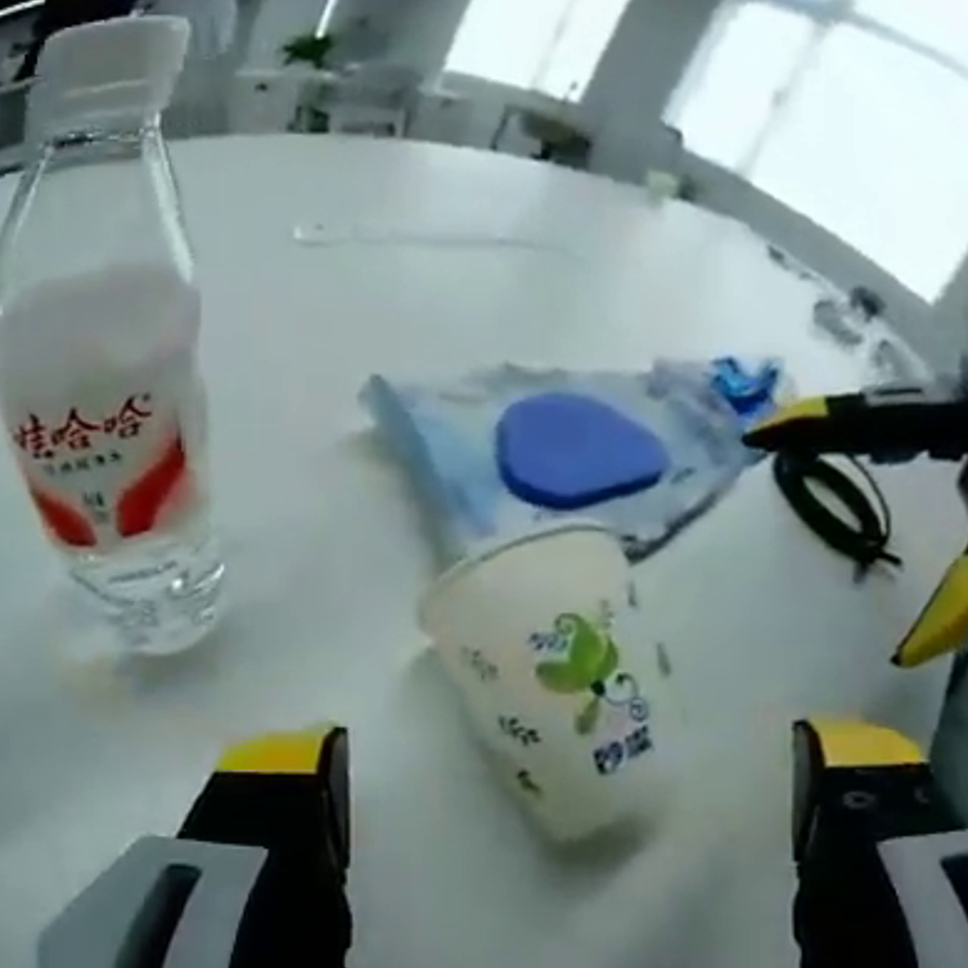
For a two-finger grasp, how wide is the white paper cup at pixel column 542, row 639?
Looks like 0.056 m.
